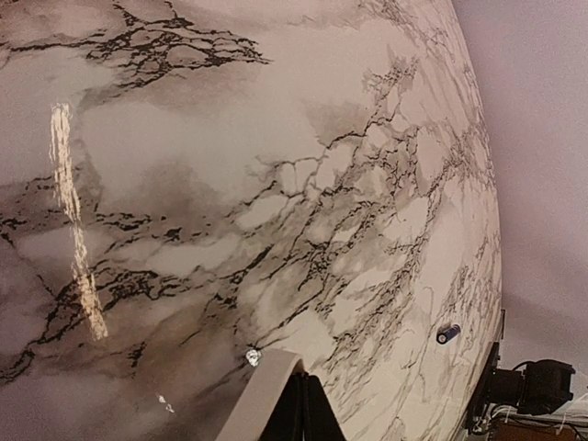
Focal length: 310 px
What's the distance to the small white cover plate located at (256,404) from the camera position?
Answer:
2.8 inches.
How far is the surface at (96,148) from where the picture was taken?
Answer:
2.7 inches.
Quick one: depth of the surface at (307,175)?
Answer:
4.9 inches.
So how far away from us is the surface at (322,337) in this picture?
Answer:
5.0 inches.
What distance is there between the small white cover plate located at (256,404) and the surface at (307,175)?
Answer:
3.5 inches.
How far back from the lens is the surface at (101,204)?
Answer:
2.7 inches.
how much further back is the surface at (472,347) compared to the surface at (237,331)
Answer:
9.7 inches.
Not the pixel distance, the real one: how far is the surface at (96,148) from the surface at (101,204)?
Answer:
0.6 inches.
